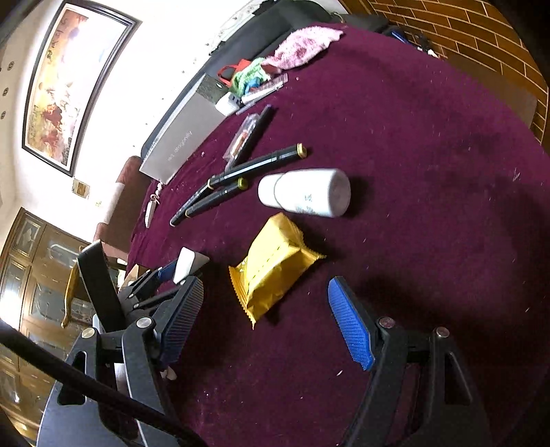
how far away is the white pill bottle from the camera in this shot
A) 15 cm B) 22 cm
A
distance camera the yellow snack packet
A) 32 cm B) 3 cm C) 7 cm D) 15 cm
D
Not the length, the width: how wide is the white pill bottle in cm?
3 cm.
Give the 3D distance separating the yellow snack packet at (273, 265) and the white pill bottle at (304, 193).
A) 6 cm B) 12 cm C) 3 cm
A
